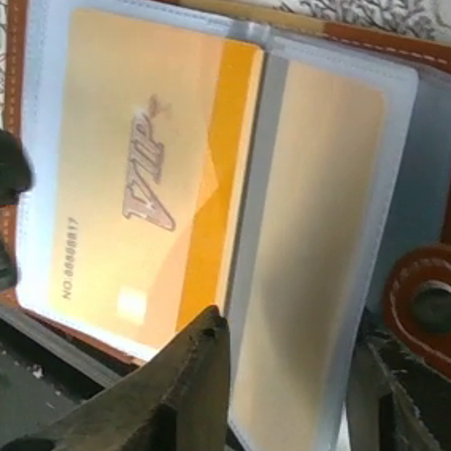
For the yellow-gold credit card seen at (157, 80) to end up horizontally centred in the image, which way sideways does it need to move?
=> right
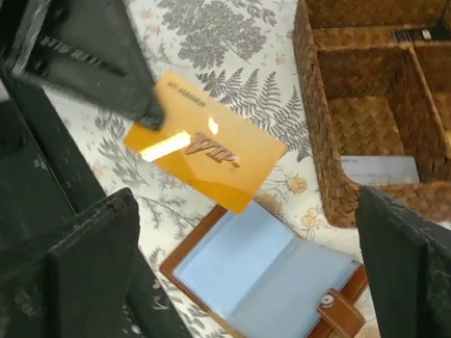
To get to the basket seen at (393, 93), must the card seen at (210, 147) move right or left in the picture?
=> right
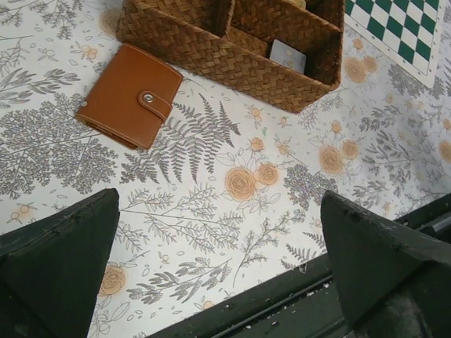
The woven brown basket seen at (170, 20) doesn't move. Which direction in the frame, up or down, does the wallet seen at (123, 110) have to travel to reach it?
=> up
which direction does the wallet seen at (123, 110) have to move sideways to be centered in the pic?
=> right
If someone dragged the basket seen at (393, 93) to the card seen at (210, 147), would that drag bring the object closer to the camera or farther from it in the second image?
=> closer
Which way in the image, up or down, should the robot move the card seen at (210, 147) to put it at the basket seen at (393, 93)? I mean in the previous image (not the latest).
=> up
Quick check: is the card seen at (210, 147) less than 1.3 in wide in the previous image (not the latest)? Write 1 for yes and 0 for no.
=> 0
